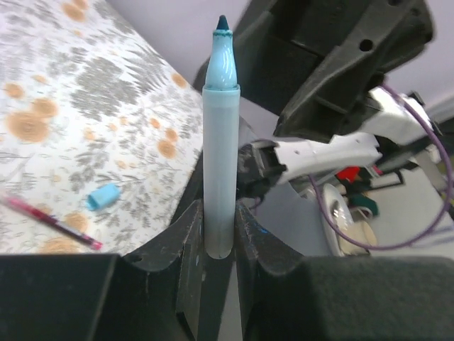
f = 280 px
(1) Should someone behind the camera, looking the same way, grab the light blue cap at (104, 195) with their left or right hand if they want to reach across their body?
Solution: right
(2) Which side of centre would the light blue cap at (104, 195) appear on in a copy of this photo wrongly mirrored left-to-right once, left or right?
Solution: right
